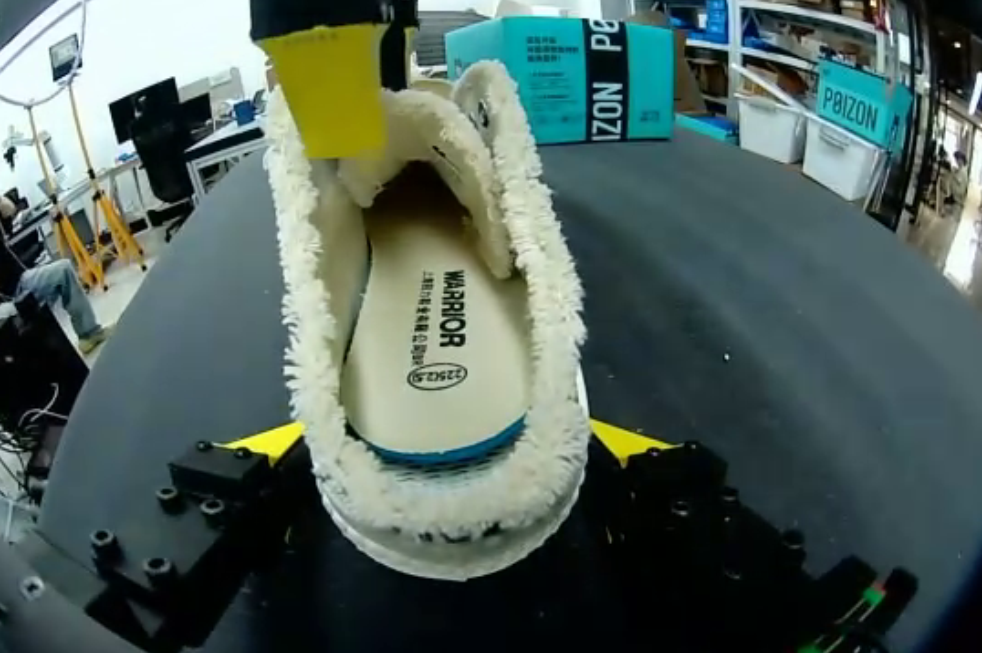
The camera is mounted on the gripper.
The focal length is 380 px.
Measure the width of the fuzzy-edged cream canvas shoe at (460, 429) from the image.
Approx. 6.9 cm
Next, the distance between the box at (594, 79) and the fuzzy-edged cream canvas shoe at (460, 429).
Approx. 40.6 cm
